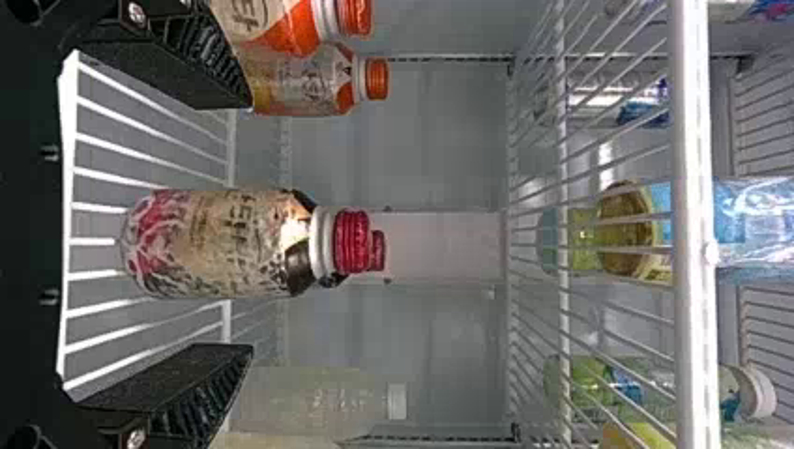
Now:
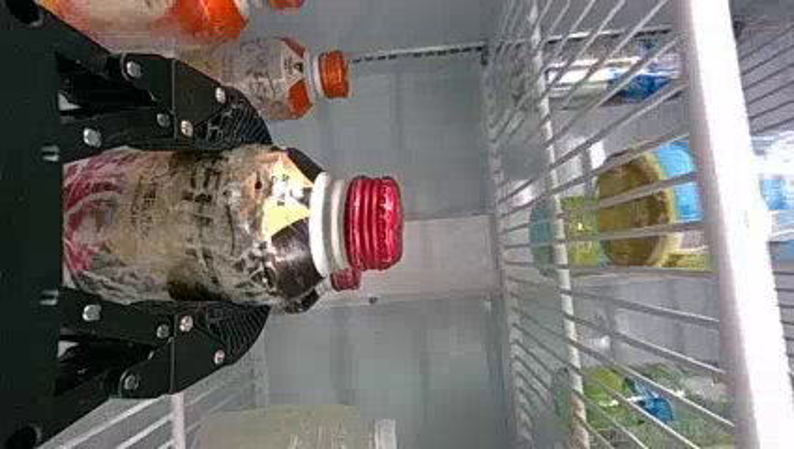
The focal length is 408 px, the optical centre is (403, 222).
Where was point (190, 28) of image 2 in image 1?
[276, 48]
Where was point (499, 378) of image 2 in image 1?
[495, 358]
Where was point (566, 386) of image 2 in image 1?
[556, 369]
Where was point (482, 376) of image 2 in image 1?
[480, 357]
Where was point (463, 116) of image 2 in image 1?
[485, 120]
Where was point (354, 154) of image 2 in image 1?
[382, 146]
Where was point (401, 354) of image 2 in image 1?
[410, 331]
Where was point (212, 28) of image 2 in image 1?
[294, 49]
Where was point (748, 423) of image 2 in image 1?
[684, 397]
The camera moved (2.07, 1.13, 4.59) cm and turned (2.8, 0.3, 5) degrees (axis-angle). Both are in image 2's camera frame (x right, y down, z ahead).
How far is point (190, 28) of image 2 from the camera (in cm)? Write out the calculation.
In image 1: (276, 48)
Lens distortion: small
Without the rotation = (276, 48) rotated by (-2.8, -0.3, -5) degrees = (262, 82)
Parallax in x = 262 - 190 = 72 px
Pixels from centre = 262 - 403 = -141 px
Depth = (focal length · move right - pixels from centre · move ahead) / parallax = (408 · 2.07 - (-141) · 4.59) / 72 = (844.56 - (-647.19)) / 72 = 1491.75 / 72 = 20.7 cm
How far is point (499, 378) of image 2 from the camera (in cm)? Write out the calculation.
In image 1: (495, 358)
Lens distortion: small
Without the rotation = (495, 358) rotated by (-2.8, -0.3, -5) degrees = (507, 372)
Parallax in x = 507 - 499 = 8 px, too small to triangulate
Depth by eye ≈ 46.4 cm
